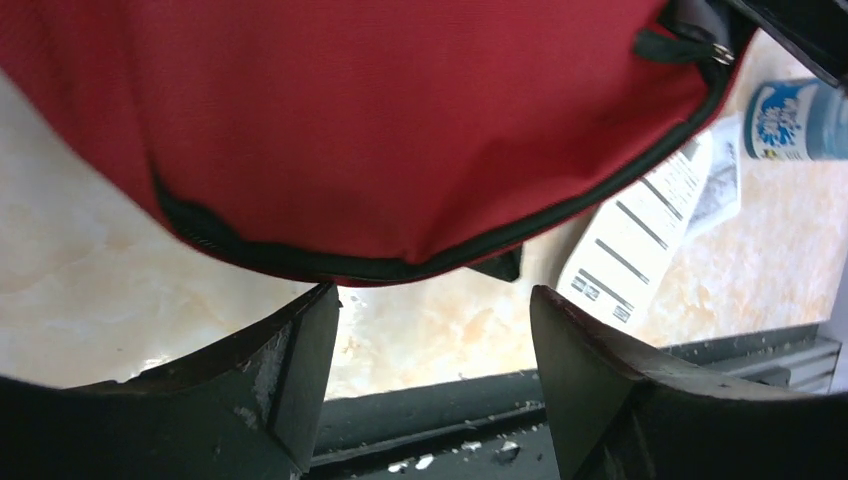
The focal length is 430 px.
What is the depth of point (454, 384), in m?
0.235
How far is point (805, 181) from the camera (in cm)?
44.8
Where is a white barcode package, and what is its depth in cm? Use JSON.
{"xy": [619, 260], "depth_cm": 26.1}
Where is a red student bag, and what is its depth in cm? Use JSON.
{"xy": [351, 140], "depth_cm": 16.0}
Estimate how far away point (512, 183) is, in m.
0.175
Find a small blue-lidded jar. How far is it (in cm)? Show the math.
Position in the image: (796, 115)
Edges: (795, 80), (795, 159)
Apparent size = 159 - 80 = 79 px
Physical size ≈ 6.1 cm
Distance from the camera = focal length × physical size / apparent size = 430 × 6.1 / 79 = 33.2 cm
